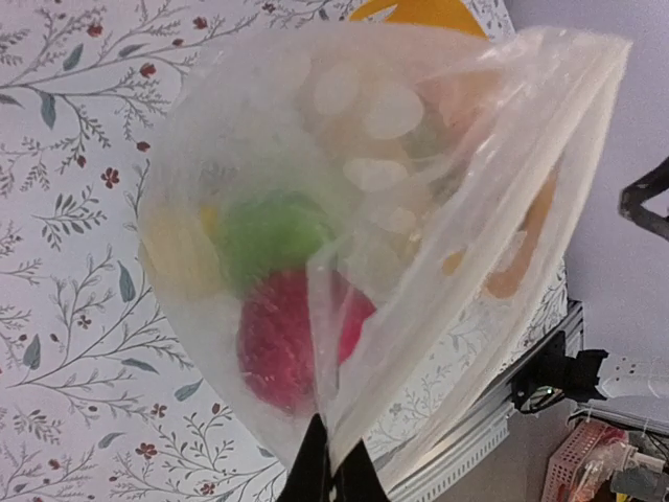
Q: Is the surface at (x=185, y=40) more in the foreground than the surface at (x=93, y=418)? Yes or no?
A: No
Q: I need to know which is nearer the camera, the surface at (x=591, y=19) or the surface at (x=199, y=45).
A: The surface at (x=199, y=45)
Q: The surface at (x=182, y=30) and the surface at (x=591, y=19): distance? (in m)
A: Approx. 0.70 meters
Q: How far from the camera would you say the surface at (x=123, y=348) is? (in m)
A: Approx. 0.26 meters
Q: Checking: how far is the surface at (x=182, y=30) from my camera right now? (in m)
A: Approx. 0.28 meters
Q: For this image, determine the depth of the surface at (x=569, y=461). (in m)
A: Approx. 0.59 meters
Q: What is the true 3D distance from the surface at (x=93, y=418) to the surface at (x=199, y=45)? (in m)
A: Approx. 0.36 meters
